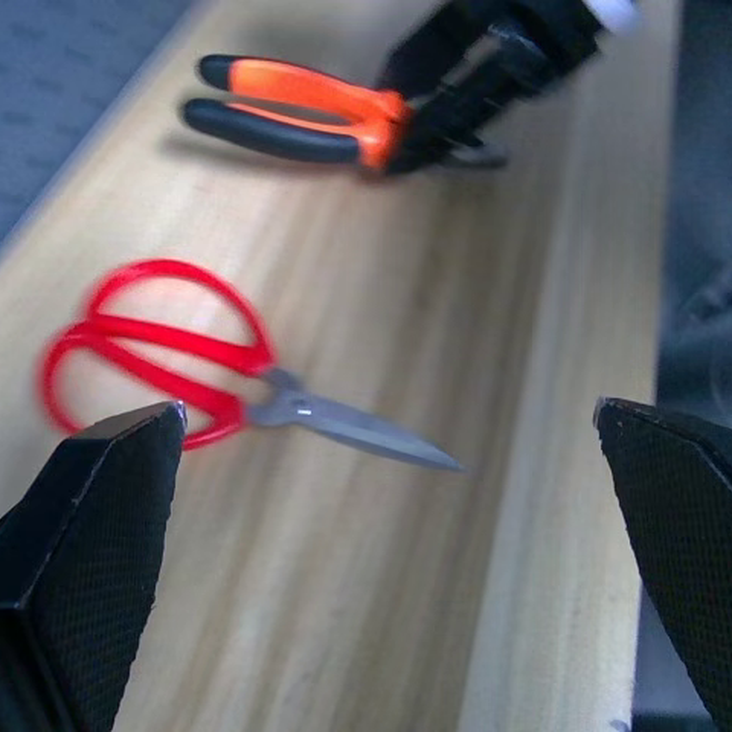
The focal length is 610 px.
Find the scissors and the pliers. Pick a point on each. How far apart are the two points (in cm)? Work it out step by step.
Scissors: at (101, 331), depth ~ 24.6 cm
Pliers: at (433, 99), depth ~ 27.1 cm
Gap in the image plane ~ 17.6 cm
Depth gap = 27.1 - 24.6 = 2.5 cm
Distance = sqrt(gap in the image plane**2 + depth gap**2) = sqrt(17.6**2 + 2.5**2) = 17.8 cm
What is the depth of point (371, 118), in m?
0.29
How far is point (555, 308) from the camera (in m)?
0.28
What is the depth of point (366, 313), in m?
0.27
